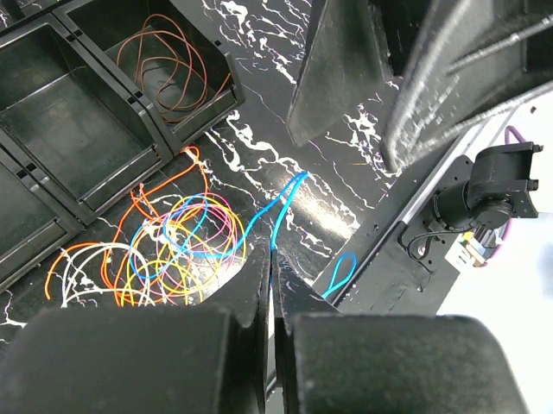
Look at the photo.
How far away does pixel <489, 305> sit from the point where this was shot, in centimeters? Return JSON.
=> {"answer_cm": 49.4}
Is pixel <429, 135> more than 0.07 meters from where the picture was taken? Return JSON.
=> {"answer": true}
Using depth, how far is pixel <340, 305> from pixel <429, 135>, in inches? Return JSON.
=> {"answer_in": 2.9}
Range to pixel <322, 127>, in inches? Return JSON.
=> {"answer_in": 6.9}
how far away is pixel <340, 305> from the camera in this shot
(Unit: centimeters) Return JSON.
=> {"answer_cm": 8.2}
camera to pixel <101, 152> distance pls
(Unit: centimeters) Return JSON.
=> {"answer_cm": 39.4}
